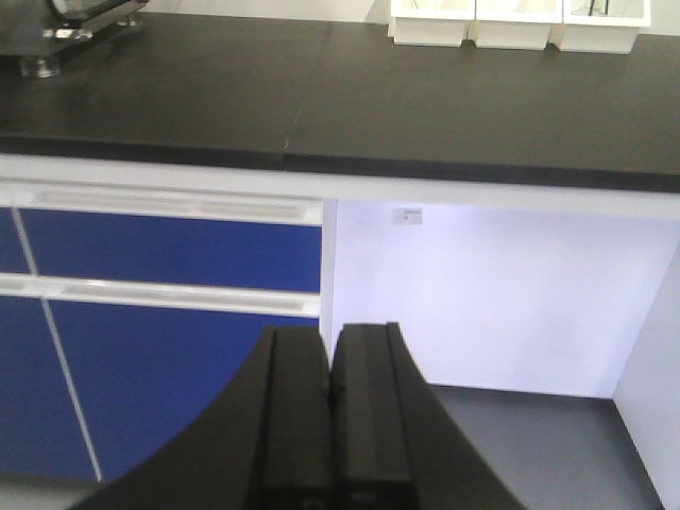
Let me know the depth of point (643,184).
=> 57.2 centimetres
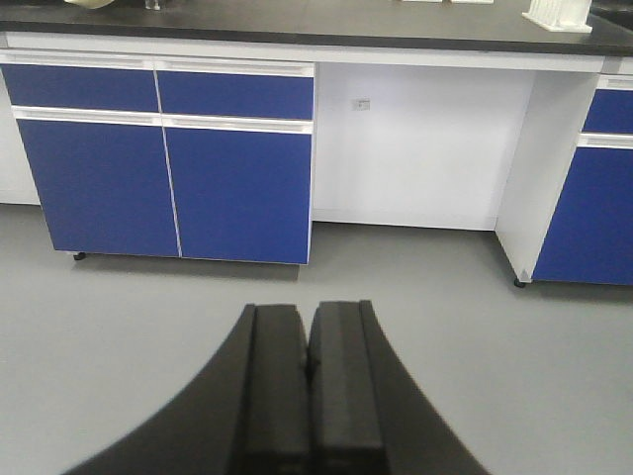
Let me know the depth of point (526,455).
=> 103.3 centimetres
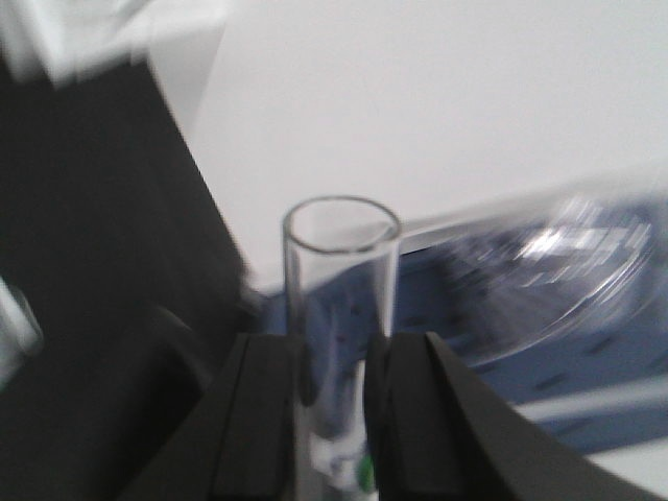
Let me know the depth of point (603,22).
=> 55.9 centimetres
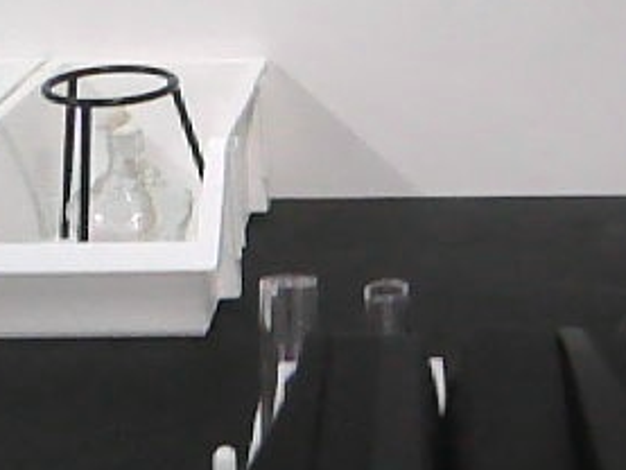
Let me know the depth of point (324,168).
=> 85.7 centimetres
